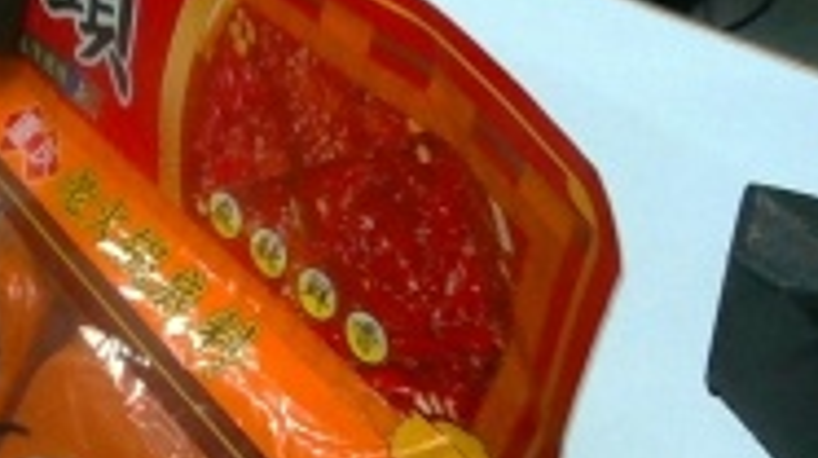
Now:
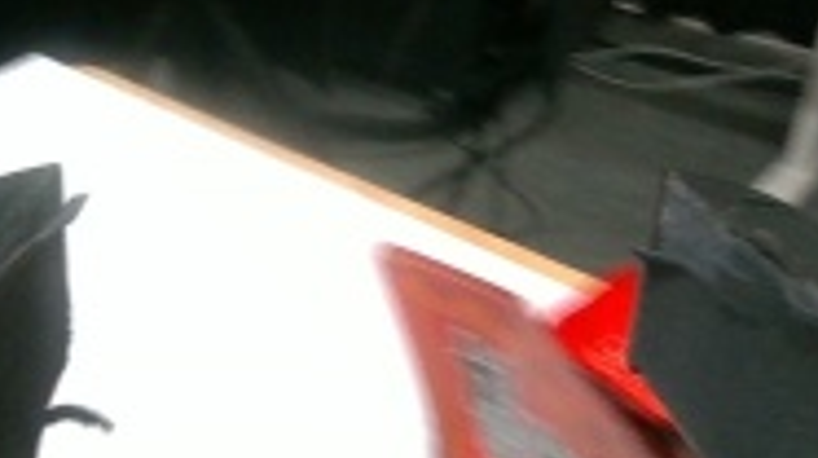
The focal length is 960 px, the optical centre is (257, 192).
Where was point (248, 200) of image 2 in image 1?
[509, 13]
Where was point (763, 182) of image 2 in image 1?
out of view
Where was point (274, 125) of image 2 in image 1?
out of view
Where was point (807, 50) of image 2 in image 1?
out of view
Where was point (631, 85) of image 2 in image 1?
out of view
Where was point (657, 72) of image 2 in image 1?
out of view
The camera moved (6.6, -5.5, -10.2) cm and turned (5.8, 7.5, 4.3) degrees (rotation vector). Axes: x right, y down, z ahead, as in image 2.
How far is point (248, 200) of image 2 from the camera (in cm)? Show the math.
In image 1: (509, 13)
Lens distortion: small
Without the rotation = (509, 13) rotated by (-5.8, -7.5, -4.3) degrees = (366, 102)
Disparity in x = 366 - 248 = 118 px
Pixels from centre = 366 - 257 = 109 px
Depth = (focal length × move right - pixels from centre × move ahead) / disparity = (960 × 6.6 - 109 × (-10.2)) / 118 = (6336 - (-1111.8)) / 118 = 7447.8 / 118 = 63.1 cm
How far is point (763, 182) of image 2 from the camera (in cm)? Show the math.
In image 1: out of view, so can't triangulate
Depth by eye ≈ 166.6 cm
